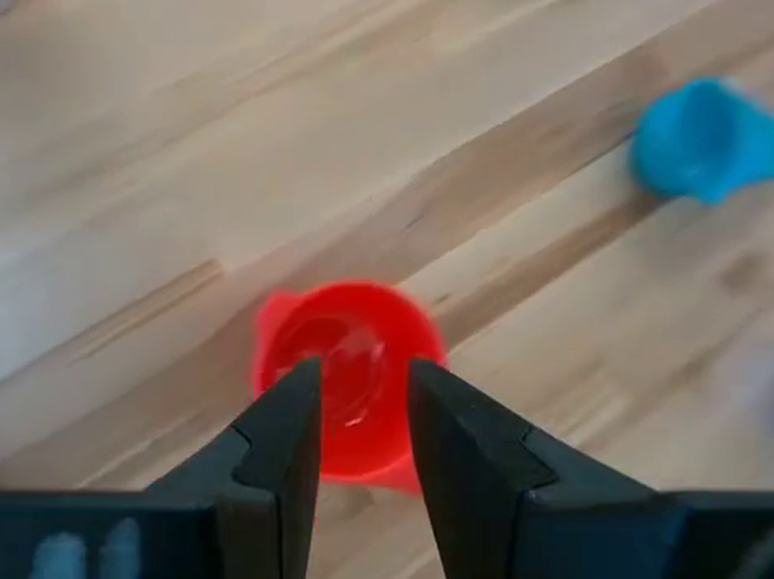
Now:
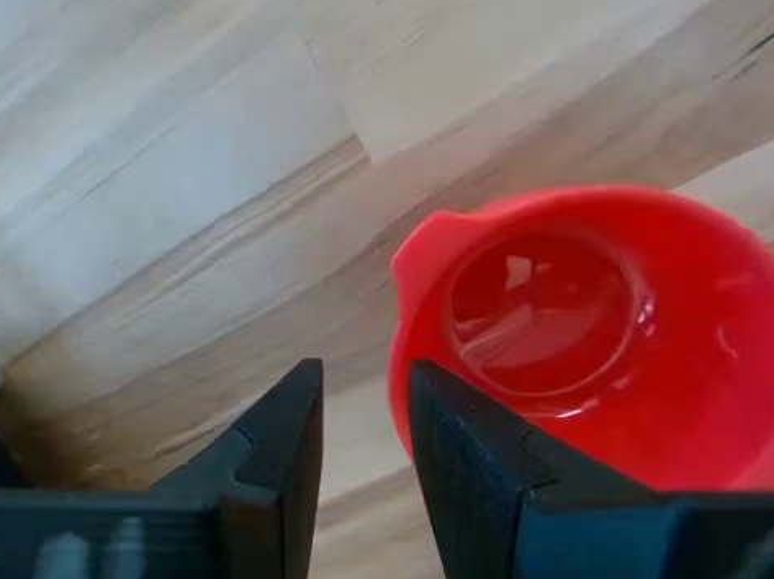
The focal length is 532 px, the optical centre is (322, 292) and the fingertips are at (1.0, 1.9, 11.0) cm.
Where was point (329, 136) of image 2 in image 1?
[193, 260]
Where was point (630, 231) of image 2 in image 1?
[371, 310]
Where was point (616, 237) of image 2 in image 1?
[364, 316]
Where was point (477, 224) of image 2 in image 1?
[298, 300]
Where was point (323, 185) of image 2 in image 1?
[187, 292]
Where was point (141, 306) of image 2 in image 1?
[35, 387]
